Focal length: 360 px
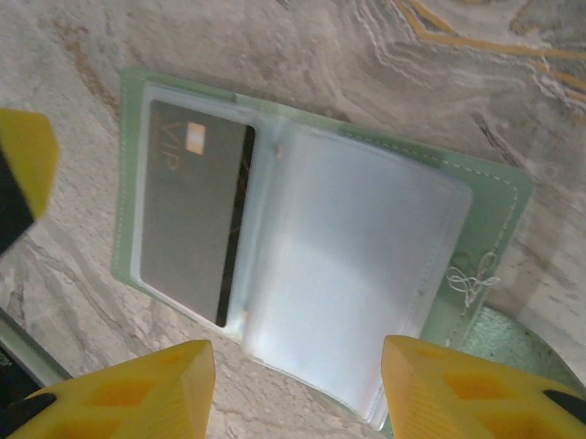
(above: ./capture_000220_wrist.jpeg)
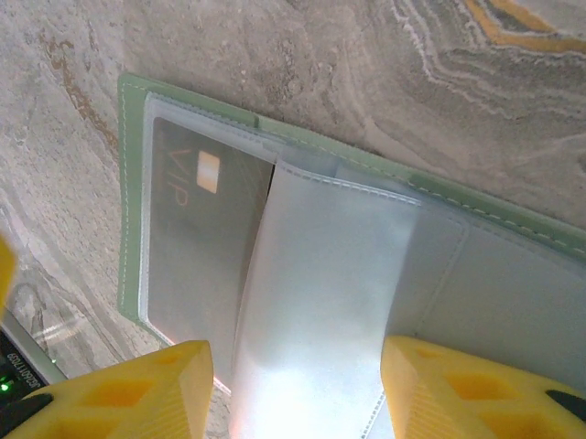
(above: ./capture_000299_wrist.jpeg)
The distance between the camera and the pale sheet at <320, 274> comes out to 0.092 meters.
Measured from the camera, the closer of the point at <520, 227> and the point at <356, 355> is the point at <520, 227>.
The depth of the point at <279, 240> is 0.093 meters.
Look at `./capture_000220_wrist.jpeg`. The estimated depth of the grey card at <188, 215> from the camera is 0.162 meters.
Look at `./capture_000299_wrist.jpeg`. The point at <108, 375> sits 0.072 meters from the camera.
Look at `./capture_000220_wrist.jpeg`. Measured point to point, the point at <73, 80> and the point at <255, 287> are 0.143 meters apart.
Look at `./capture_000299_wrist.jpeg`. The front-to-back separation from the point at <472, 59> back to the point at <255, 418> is 0.047 meters.
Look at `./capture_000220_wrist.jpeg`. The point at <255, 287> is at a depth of 0.152 meters.
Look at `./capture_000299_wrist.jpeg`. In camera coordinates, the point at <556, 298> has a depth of 0.070 meters.
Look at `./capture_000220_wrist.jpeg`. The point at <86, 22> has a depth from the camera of 0.168 meters.
